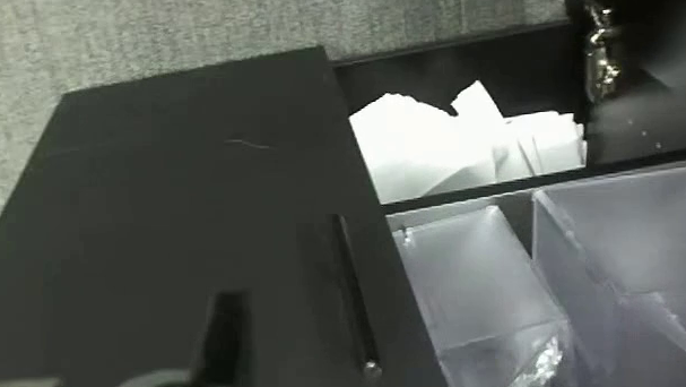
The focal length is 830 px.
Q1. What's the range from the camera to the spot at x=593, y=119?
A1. about 95.1 centimeters

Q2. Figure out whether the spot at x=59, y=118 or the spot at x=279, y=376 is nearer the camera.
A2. the spot at x=279, y=376

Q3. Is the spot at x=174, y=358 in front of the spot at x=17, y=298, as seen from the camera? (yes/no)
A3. yes

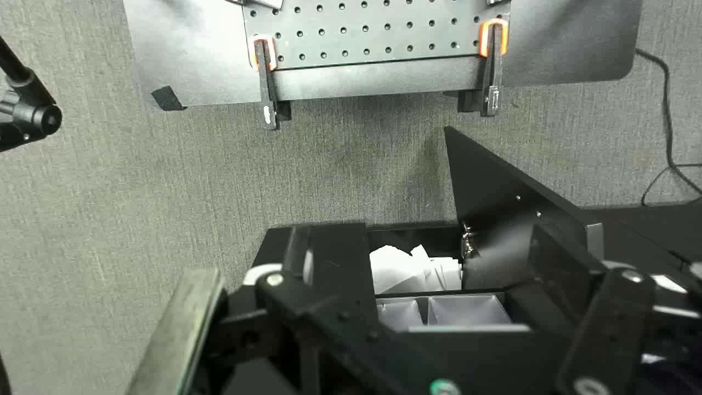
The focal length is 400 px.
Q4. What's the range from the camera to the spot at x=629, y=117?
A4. about 119.8 centimeters

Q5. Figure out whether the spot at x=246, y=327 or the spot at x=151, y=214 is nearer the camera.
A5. the spot at x=246, y=327

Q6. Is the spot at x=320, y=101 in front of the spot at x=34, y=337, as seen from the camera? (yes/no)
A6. yes

